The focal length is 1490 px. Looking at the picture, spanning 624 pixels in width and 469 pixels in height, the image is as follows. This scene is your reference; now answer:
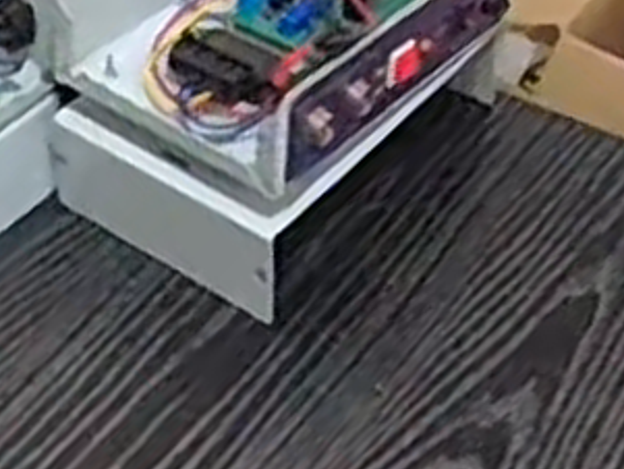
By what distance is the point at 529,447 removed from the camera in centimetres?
69.0

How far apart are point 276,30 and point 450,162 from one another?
12.8 centimetres

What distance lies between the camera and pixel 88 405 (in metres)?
0.701

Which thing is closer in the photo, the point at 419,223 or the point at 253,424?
the point at 253,424

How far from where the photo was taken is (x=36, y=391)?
2.316 ft

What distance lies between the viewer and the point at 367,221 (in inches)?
30.58

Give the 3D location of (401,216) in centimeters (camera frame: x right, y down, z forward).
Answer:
(4.6, -0.9, 77.9)

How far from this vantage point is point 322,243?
2.527ft

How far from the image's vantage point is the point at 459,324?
73.9cm

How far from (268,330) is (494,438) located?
12.0 cm

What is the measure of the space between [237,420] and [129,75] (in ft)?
0.584

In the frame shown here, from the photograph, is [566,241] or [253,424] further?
[566,241]

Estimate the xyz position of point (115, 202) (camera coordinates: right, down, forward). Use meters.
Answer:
(-0.099, -0.016, 0.746)

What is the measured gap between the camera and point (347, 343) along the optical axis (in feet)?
2.395

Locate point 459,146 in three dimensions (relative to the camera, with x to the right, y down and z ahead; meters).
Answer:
(0.082, -0.049, 0.834)

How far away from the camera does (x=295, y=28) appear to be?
2.475ft

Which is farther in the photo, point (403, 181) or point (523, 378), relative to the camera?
point (403, 181)

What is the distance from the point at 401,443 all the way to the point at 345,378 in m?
0.046

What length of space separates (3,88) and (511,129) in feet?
0.947

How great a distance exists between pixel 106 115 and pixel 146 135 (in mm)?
23

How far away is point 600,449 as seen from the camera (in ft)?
2.276
